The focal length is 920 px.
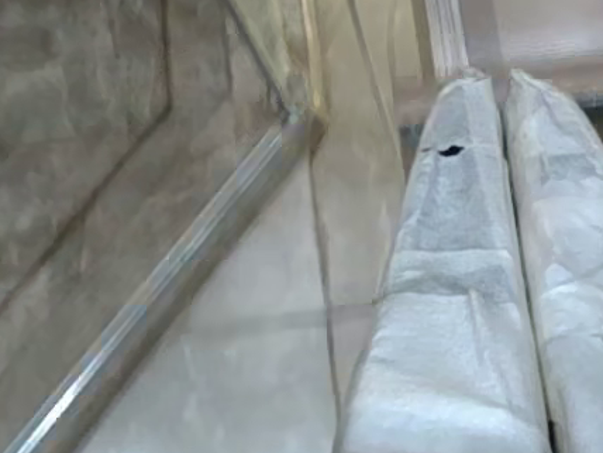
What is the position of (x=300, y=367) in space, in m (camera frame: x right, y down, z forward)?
(0.001, 0.099, 0.669)

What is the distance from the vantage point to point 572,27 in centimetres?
47.4

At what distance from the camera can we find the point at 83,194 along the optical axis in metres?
0.692

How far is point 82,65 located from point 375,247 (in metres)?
0.261

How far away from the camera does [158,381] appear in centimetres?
67.7

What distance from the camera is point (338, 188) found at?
2.262 ft

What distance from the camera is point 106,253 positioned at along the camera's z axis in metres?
0.678

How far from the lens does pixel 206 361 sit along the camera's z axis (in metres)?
0.677

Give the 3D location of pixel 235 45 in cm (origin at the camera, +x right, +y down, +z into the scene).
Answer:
(-4.8, -13.6, 69.4)

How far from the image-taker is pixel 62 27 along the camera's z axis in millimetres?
721

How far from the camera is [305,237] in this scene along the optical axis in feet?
2.247

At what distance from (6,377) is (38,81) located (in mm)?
217

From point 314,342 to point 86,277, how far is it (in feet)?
0.550

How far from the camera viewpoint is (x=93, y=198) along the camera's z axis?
0.690 m

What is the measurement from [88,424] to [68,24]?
0.297m

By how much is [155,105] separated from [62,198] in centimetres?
9.5

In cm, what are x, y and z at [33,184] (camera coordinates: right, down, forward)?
(-19.3, -3.2, 69.7)
